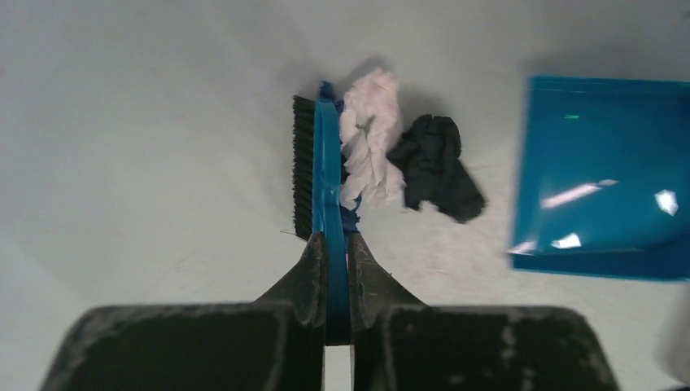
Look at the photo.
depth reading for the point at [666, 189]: 0.215 m
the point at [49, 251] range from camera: 0.299 m
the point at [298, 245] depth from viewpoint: 0.265 m
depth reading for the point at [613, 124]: 0.205 m
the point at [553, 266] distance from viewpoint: 0.240 m
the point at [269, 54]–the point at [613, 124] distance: 0.210 m
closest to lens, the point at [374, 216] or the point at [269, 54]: the point at [269, 54]
